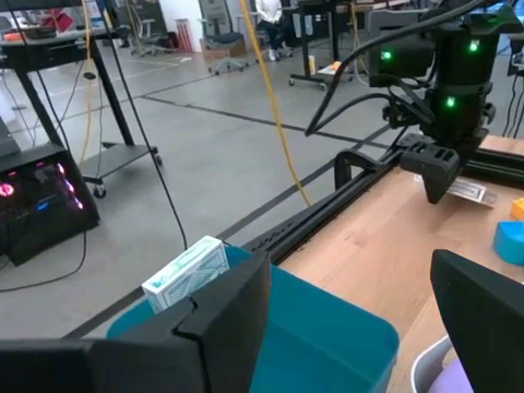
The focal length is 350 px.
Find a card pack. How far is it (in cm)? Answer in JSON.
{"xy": [188, 272], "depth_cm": 26.9}
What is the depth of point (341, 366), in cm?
28.7
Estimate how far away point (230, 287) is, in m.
0.078
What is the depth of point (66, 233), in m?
1.993
